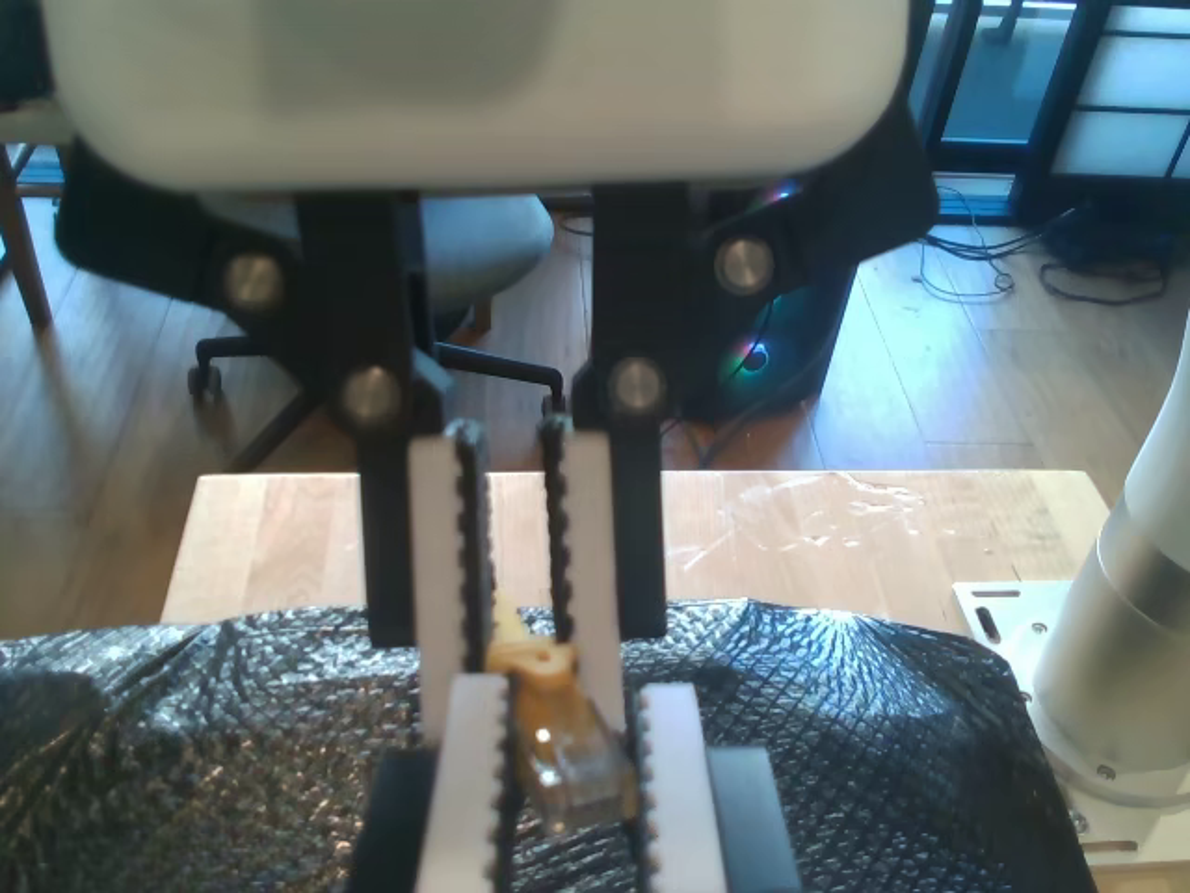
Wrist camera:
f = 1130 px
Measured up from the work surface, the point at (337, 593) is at zero centimetres.
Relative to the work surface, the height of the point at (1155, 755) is two centimetres.
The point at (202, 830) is eight centimetres above the work surface.
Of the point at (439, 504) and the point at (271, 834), the point at (271, 834) is lower.
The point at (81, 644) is seven centimetres above the work surface.
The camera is fifty centimetres above the work surface.
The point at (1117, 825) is zero centimetres above the work surface.
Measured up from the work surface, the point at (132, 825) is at eight centimetres.
